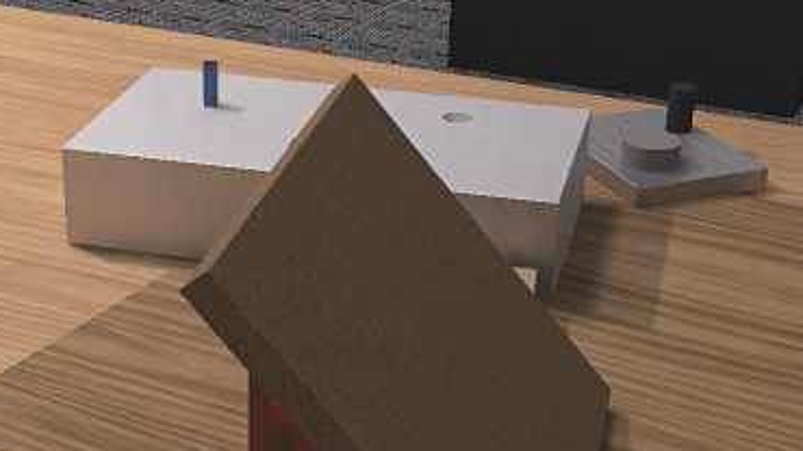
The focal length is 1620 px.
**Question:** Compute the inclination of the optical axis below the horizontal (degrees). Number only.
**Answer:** 24

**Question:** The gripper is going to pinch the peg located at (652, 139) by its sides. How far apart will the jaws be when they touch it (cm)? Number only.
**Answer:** 2.8

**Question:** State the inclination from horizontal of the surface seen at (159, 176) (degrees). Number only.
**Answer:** 90

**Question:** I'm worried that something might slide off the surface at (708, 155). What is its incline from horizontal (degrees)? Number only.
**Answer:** 0

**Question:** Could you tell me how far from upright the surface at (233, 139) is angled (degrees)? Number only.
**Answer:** 90

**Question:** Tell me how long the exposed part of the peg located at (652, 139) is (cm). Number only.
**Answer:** 1.2

